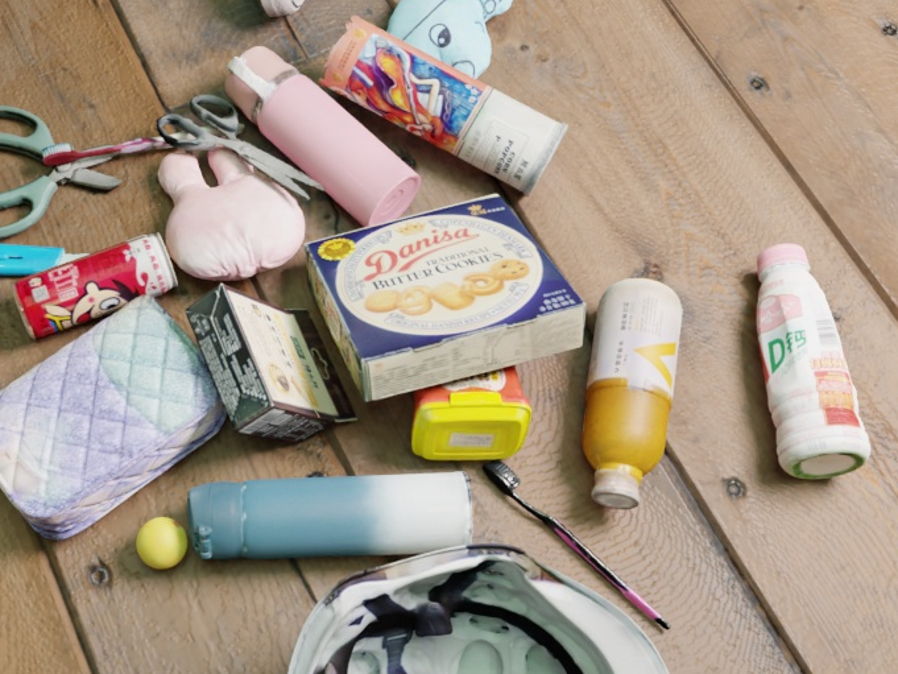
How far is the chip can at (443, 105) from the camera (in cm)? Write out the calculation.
Edges: (333, 45), (549, 162)
True size across the line of sight: about 21.9 cm
Size in pixels = sqrt((549 - 333)^2 + (162 - 45)^2) = 246 px
Focal length: about 1210 px
Depth = focal length * true size / size in pixels = 1210 * 21.9 / 246 = 107.7 cm
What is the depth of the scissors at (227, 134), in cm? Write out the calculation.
Edges: (156, 122), (323, 190)
True size across the line of sight: about 16.0 cm
Size in pixels = sqrt((323 - 156)^2 + (190 - 122)^2) = 180 px
Depth = focal length * true size / size in pixels = 1210 * 16.0 / 180 = 107.6 cm
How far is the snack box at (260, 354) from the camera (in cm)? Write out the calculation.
Edges: (223, 284), (294, 442)
True size across the line of sight: about 14.1 cm
Size in pixels = sqrt((294 - 223)^2 + (442 - 284)^2) = 173 px
Depth = focal length * true size / size in pixels = 1210 * 14.1 / 173 = 98.6 cm
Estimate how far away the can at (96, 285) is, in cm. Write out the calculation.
Edges: (21, 314), (171, 260)
True size across the line of sight: about 13.5 cm
Size in pixels = sqrt((171 - 21)^2 + (314 - 260)^2) = 159 px
Depth = focal length * true size / size in pixels = 1210 * 13.5 / 159 = 102.7 cm
